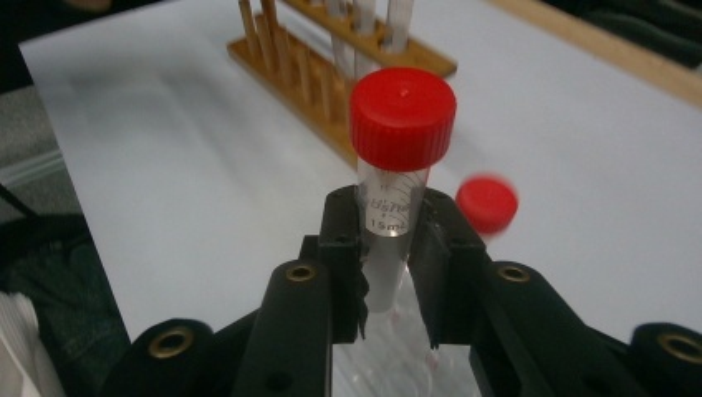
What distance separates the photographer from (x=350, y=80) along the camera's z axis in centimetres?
31.7

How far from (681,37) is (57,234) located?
85.45 inches

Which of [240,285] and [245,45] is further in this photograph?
[245,45]

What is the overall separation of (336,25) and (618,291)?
10.61 inches

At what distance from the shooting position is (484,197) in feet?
0.41

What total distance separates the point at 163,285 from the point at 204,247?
0.04 meters

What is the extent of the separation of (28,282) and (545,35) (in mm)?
570

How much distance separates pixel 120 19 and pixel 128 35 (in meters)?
0.04

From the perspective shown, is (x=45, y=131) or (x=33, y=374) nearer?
(x=33, y=374)

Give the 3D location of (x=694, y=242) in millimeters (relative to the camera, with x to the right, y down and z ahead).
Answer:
(247, 32, 257)

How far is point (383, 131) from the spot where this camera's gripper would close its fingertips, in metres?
0.06

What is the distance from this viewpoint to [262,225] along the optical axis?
0.27 meters

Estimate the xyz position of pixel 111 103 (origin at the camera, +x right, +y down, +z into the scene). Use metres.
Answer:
(-0.230, -0.091, 0.344)

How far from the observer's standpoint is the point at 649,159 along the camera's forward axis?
0.30 meters

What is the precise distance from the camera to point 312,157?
0.30m

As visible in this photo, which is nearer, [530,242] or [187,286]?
[187,286]

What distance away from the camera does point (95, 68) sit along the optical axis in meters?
0.38

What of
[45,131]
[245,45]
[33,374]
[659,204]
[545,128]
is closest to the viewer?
[33,374]

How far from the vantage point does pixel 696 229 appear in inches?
10.39

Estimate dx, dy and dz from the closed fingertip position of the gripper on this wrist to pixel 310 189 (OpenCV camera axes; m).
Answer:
(-0.040, -0.013, 0.173)

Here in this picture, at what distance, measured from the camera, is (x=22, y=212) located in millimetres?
1008

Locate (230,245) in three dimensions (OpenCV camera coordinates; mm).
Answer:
(-85, 34, 255)

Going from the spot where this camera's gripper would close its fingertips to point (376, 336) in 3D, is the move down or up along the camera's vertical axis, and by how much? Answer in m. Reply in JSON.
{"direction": "down", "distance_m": 0.076}

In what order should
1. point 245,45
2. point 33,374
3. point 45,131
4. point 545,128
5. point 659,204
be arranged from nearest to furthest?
point 33,374
point 659,204
point 545,128
point 245,45
point 45,131

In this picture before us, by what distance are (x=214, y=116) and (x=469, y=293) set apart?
0.32 m

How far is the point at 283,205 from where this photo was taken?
27.5cm

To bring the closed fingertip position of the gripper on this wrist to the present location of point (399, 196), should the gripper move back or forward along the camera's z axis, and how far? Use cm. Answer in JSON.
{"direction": "back", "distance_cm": 4.1}
